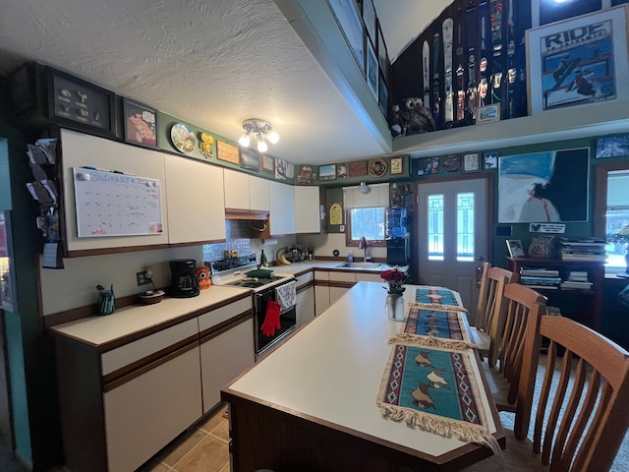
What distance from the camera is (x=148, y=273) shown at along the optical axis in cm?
201

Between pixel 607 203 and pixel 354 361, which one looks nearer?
pixel 354 361

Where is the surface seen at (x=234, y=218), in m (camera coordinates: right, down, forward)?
(-0.87, -0.19, 2.73)

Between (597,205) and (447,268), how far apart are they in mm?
1591

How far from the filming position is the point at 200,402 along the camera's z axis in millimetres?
1808

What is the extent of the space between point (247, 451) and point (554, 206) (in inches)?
144

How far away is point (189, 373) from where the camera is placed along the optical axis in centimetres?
172

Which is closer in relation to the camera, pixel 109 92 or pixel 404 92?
pixel 109 92

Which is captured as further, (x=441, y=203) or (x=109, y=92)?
(x=441, y=203)

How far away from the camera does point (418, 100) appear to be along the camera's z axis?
3.25m

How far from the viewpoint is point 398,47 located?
3.37 m

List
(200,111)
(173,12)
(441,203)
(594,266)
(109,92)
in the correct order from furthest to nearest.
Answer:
(441,203), (594,266), (200,111), (109,92), (173,12)

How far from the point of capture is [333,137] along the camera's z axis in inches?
99.6

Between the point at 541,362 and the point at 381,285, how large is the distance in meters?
1.95

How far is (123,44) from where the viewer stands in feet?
3.89

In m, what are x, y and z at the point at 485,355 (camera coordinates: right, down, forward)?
(1.09, 0.76, 1.61)

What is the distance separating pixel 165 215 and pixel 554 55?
13.2 feet

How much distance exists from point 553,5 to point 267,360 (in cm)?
433

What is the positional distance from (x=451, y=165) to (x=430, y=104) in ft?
2.71

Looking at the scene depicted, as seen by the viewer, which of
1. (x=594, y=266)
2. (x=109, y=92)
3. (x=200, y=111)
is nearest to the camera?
(x=109, y=92)

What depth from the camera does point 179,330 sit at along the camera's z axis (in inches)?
65.1

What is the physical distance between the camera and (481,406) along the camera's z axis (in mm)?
805

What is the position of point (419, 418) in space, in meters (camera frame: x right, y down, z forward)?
(0.32, 0.55, 0.76)
